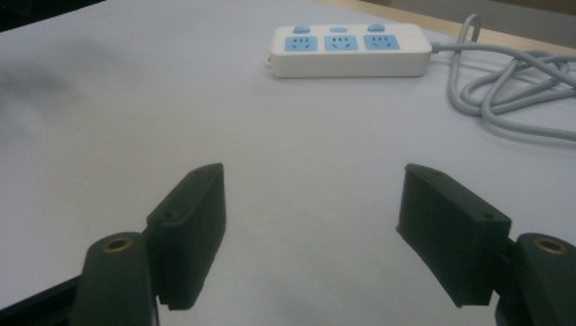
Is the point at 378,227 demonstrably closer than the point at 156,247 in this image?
No

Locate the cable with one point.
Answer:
(516,84)

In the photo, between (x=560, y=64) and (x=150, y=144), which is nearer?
(x=150, y=144)

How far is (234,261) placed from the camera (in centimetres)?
18.8

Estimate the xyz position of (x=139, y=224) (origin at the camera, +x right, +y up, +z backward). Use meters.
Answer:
(-0.105, -0.044, -0.208)

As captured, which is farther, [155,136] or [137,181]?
[155,136]

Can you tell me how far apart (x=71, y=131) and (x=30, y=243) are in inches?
4.81

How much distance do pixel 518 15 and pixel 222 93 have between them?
2054 mm

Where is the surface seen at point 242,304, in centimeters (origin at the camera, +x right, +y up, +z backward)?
(-2.6, -8.2, -17.0)

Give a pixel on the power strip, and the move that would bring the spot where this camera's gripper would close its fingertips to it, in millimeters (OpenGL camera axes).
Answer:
[349,48], offset (56, 125, -193)

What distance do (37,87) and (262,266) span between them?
34.6 cm

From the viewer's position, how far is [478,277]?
7.0 cm

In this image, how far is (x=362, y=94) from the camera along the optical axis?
30.1cm

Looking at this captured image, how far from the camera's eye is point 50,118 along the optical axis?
0.30 meters

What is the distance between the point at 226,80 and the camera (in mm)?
330

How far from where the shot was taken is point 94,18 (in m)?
0.47

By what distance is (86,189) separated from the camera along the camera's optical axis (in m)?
0.23

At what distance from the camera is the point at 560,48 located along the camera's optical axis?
39.3 cm

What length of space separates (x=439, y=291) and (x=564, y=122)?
213 millimetres
